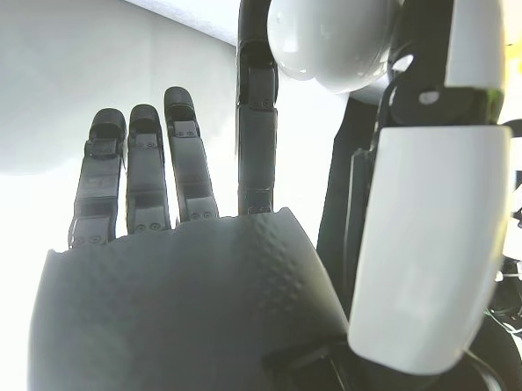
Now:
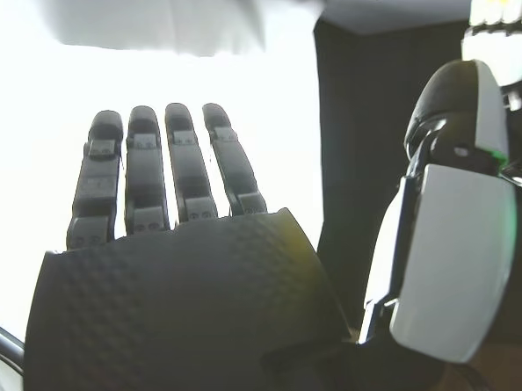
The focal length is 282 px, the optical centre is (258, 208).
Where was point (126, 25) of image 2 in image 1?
[64, 124]
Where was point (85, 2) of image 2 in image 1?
out of view
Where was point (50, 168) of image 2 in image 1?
out of view
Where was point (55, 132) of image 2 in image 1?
out of view
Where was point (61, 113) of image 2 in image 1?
out of view
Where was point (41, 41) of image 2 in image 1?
out of view
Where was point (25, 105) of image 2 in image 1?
out of view
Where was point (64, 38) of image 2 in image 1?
out of view
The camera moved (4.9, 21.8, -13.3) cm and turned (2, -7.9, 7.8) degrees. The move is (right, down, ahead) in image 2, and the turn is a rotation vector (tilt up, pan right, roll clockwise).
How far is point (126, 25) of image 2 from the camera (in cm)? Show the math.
Same point in image 1: (64, 124)
Lens distortion: too large to triangulate
Depth ≈ 38.1 cm
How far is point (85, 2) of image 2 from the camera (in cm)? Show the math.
Same point in image 1: out of view, so can't triangulate
Depth ≈ 34.6 cm
